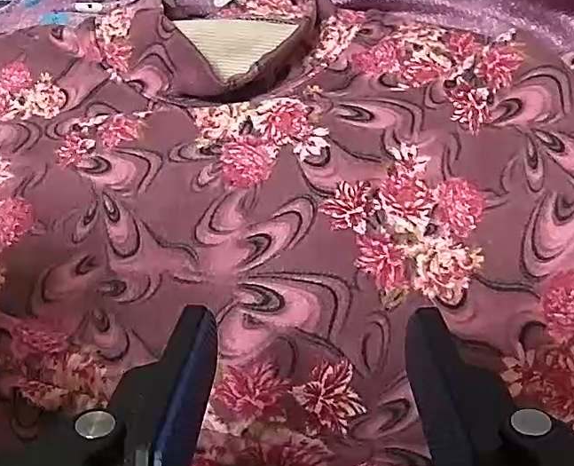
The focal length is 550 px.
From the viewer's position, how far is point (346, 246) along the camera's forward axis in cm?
19.1

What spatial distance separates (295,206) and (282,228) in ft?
0.04

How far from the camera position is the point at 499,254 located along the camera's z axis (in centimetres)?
17.9

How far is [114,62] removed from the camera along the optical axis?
0.26 metres

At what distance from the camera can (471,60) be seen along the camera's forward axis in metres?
0.22

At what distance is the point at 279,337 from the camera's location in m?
0.17

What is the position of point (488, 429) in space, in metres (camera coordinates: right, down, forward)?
(0.031, 0.031, 0.078)

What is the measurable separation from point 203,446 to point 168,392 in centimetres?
6.8

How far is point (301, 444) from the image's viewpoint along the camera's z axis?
14.5cm

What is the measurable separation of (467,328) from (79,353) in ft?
0.41

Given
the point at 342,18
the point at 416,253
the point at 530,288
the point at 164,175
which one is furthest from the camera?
the point at 342,18

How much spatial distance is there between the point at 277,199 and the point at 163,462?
13.9 cm

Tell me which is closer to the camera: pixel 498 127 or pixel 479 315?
pixel 479 315

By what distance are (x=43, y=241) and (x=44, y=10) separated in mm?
206

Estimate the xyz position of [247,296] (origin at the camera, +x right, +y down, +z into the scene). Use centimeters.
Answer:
(-1.3, 2.1, 18.3)

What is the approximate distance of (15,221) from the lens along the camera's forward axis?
0.648 feet

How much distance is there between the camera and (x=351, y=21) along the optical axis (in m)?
0.26

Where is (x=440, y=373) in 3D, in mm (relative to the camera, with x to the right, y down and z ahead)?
(27, 26, 94)

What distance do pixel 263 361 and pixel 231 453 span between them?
33 mm

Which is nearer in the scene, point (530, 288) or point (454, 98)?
point (530, 288)

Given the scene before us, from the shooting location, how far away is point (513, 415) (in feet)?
0.26

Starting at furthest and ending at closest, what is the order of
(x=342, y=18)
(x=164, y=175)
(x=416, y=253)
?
(x=342, y=18) > (x=164, y=175) > (x=416, y=253)
